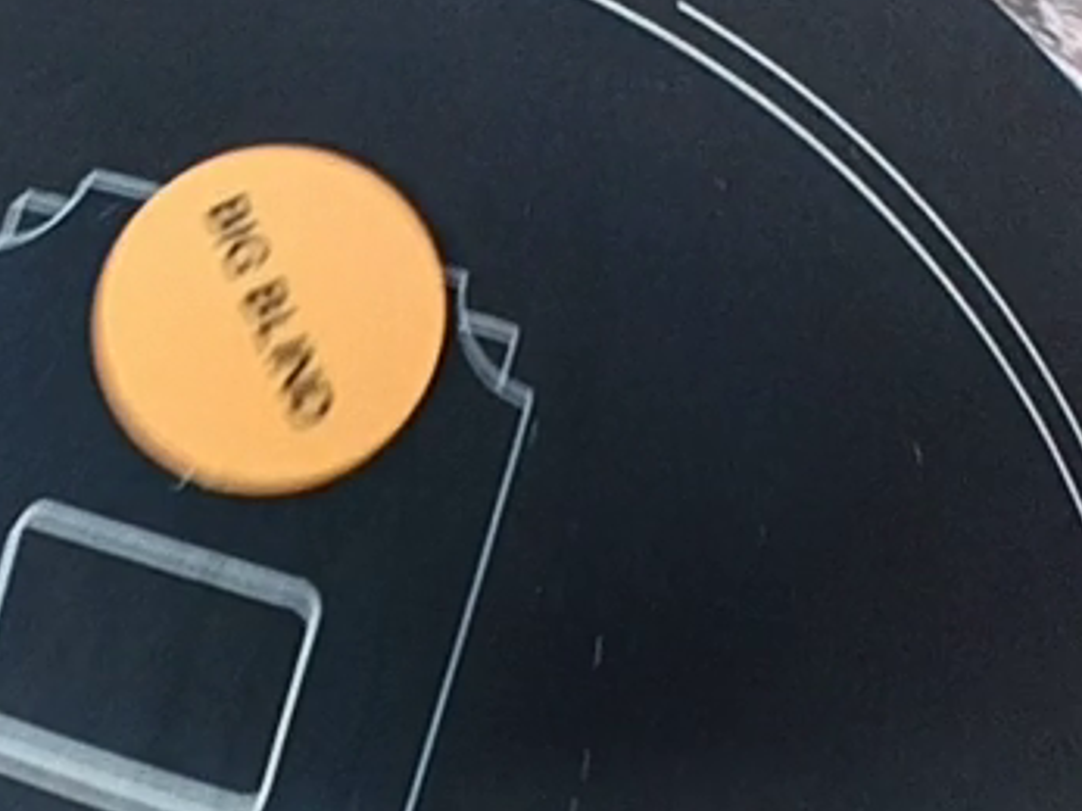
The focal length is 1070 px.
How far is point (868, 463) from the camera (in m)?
0.15
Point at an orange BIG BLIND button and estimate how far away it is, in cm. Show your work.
Pixel: (275, 313)
Opposite edges: (140, 449), (398, 191)
Size in pixels = √((398 − 140)² + (449 − 191)²) = 365 px
Physical size ≈ 5.2 cm
Depth = focal length × physical size ÷ size in pixels = 1070 × 5.2 ÷ 365 = 15.2 cm
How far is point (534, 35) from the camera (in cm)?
15.5
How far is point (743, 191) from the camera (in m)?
0.15
